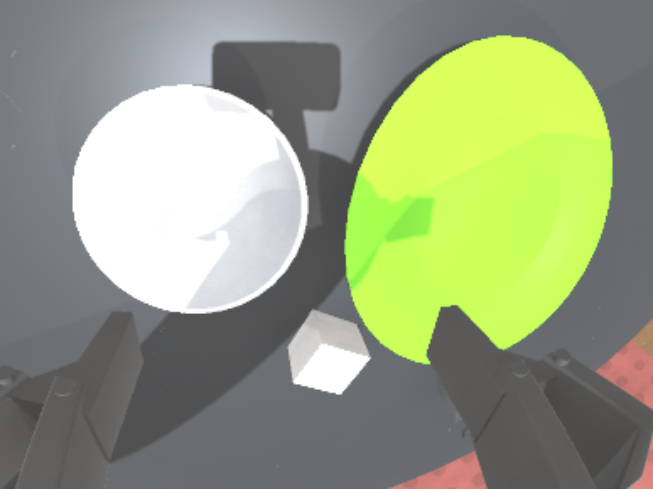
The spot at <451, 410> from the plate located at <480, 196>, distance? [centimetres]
16.9 cm
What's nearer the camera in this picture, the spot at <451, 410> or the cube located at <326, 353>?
the cube located at <326, 353>
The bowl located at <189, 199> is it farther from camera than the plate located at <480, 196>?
nope
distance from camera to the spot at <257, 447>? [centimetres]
28.0 cm
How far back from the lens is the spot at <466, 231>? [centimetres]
22.0 cm
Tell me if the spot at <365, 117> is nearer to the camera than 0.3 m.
yep
